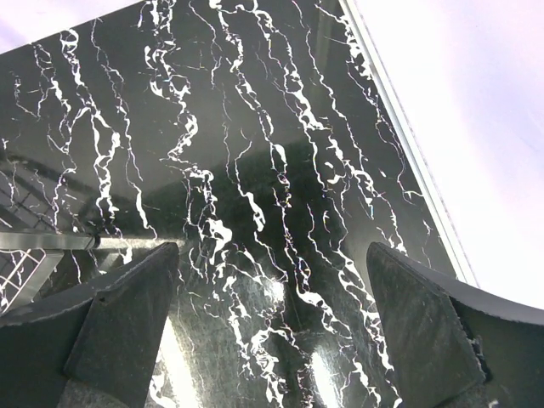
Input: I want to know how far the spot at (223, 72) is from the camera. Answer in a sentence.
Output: The spot at (223, 72) has a depth from the camera of 45.4 cm.
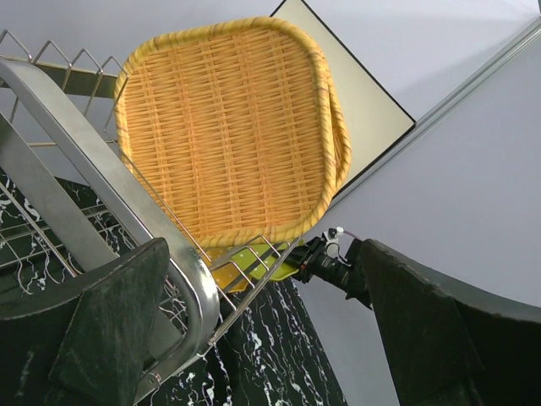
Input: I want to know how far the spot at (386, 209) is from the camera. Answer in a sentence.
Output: The spot at (386, 209) has a depth from the camera of 95.1 cm.
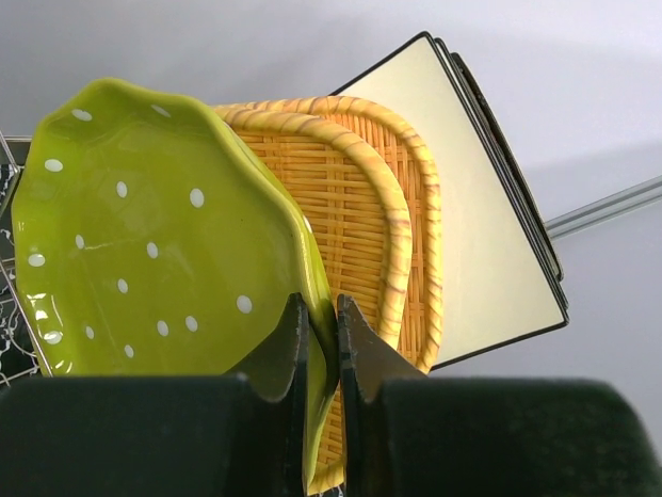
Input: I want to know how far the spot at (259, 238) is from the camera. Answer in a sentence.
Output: The spot at (259, 238) has a depth from the camera of 15.4 cm.
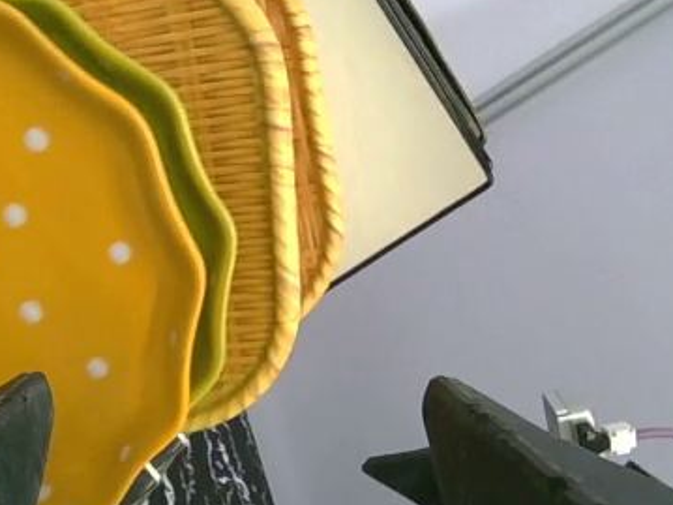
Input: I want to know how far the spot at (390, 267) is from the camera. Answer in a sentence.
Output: The spot at (390, 267) has a depth from the camera of 103.1 cm.
